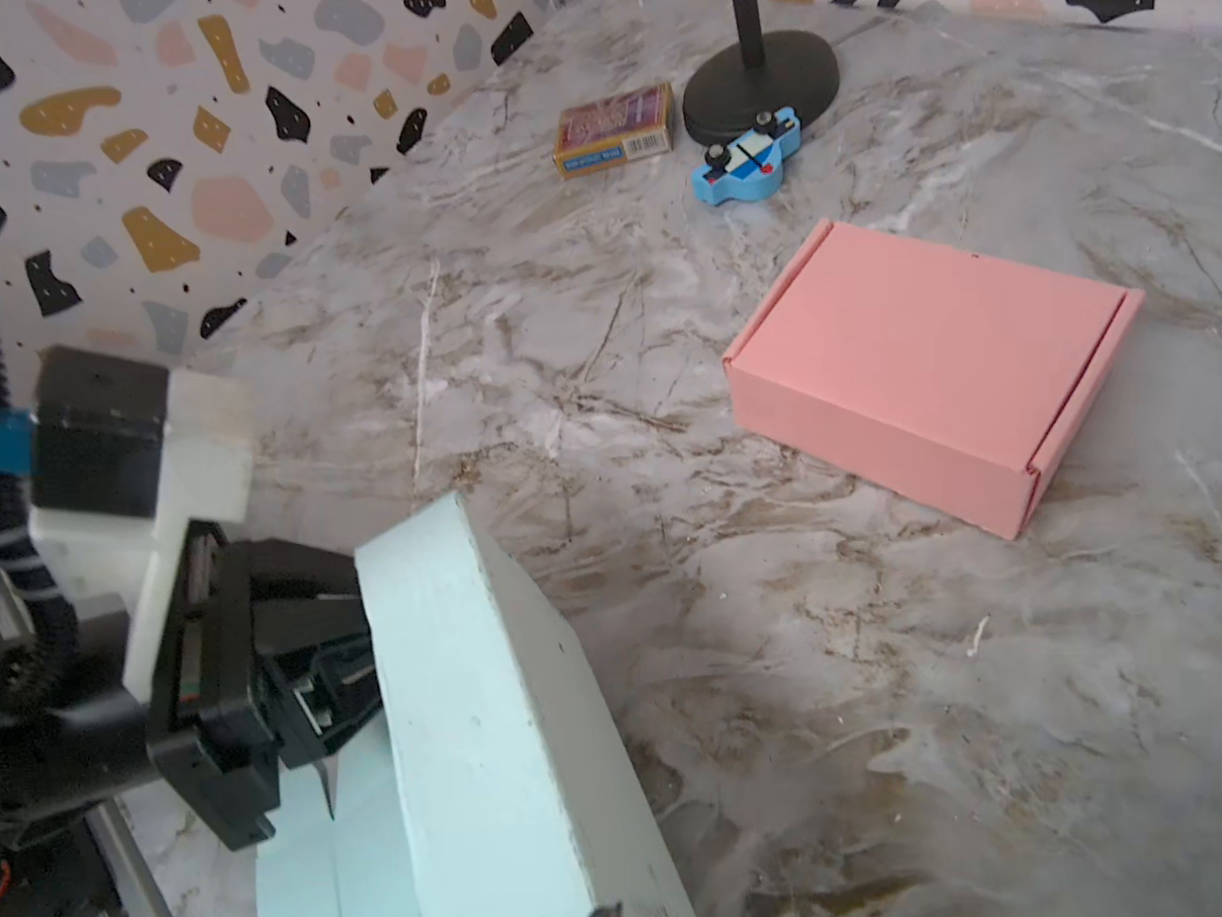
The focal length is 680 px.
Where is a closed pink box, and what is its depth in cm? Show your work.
Position in the image: (931, 371)
Edge pixels: (772, 287), (1083, 420)
Size in the image = sqrt((1083 - 772)^2 + (420 - 287)^2) = 338 px
True size: about 15.6 cm
Distance = focal length * true size / size in the image = 680 * 15.6 / 338 = 31.4 cm
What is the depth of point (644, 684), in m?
0.310
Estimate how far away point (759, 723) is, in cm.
28.7
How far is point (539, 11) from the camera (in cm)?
73.4
